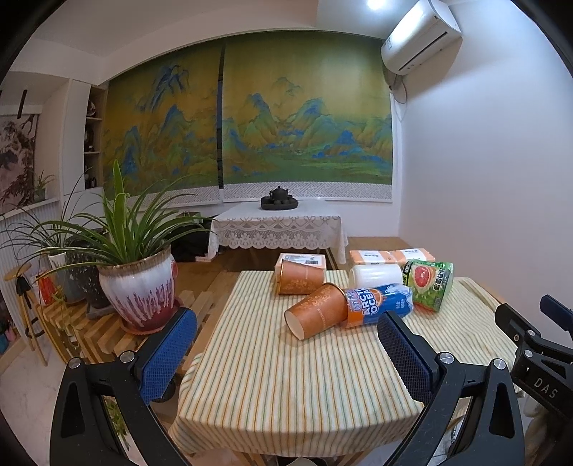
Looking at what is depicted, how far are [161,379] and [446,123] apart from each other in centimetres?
161.1

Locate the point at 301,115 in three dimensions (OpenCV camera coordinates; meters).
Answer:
(0.111, -1.051, 1.592)

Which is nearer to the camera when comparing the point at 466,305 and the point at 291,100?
the point at 466,305

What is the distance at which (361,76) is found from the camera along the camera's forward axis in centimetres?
143.7

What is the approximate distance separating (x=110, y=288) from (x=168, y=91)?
6.872ft

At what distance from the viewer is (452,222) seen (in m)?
1.075

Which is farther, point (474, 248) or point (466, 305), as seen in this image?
point (474, 248)

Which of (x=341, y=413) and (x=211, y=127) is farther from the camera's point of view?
(x=211, y=127)

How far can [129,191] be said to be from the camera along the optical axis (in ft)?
5.852

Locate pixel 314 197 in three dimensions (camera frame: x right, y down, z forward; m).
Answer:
(0.222, -0.389, 1.814)

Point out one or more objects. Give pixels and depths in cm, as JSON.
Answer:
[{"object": "blue can", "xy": [379, 303], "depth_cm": 32.0}, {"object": "striped tablecloth", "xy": [286, 376], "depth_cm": 25.3}]

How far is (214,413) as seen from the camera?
0.188 m

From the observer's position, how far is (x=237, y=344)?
0.310 m

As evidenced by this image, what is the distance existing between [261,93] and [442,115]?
4.609 feet

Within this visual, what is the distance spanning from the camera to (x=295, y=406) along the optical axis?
20.6 centimetres

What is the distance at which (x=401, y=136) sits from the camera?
1.600m

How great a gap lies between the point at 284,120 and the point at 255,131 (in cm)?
24.8

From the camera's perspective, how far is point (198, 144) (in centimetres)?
165.8
